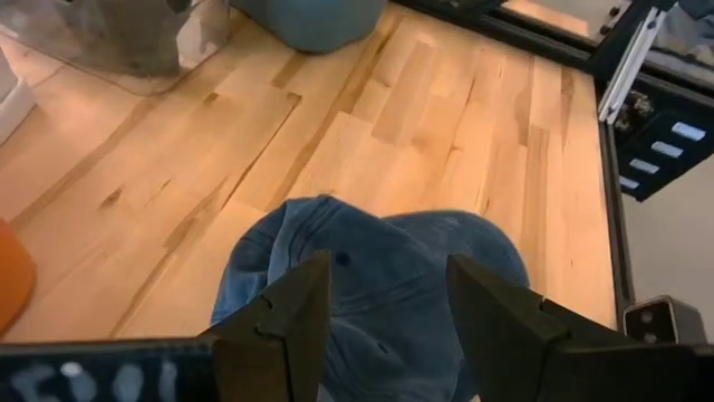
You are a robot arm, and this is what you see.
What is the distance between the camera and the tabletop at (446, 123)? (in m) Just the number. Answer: 0.428
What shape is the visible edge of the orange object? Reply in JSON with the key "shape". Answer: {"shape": "rounded"}
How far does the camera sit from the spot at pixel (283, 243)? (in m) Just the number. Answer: 0.244
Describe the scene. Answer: A dark blue cloth item that looks like a denim cap lies on a light wooden tabletop, near the black gripper fingers. Parts of other objects show around the edges, including something orange at the left, a clear plastic item and a blue-grey object at the top. A black frame runs along the right side of the table.
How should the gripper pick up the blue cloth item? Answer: Pinch a raised fold of the fabric gently between the fingers and lift it straight up.
